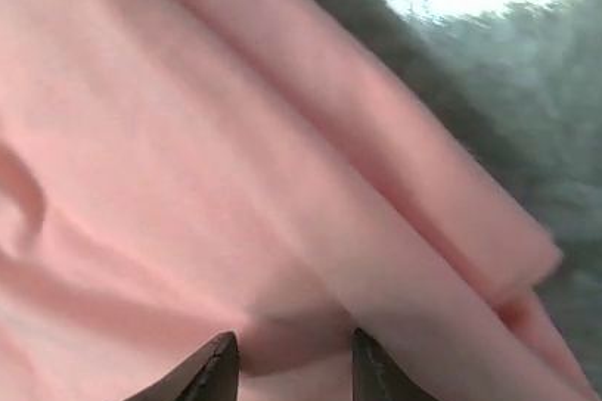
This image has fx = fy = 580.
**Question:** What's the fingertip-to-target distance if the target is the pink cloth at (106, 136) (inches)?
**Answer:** approximately 3.1 in

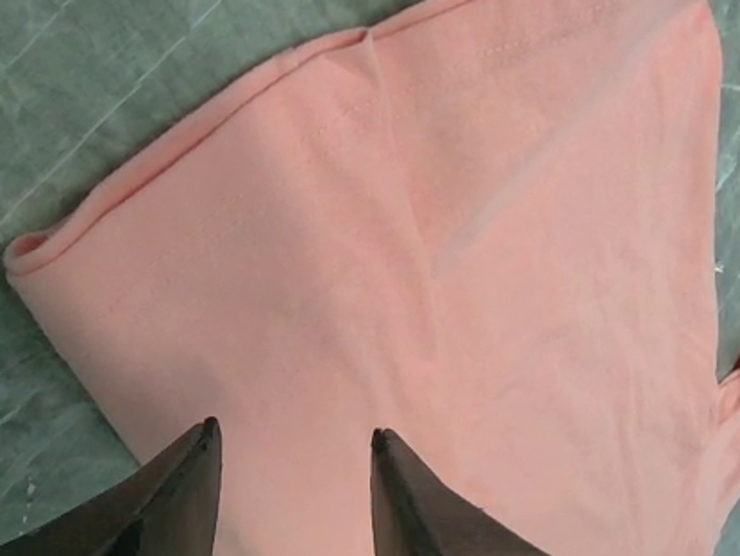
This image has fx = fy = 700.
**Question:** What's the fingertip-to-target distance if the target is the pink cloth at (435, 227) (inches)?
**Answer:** approximately 4.9 in

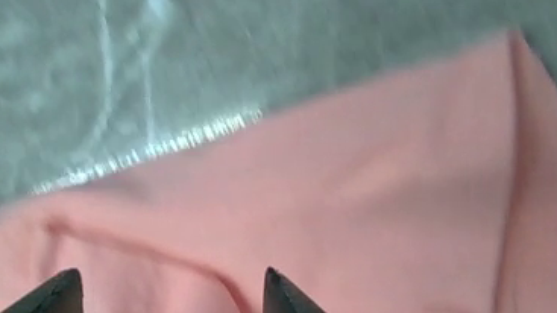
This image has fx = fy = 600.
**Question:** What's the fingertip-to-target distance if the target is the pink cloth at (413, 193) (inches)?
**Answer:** approximately 4.9 in

